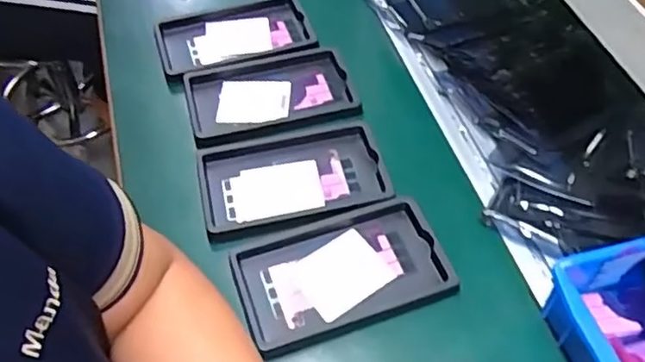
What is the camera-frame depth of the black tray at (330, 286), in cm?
49.7
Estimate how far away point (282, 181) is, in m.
0.547
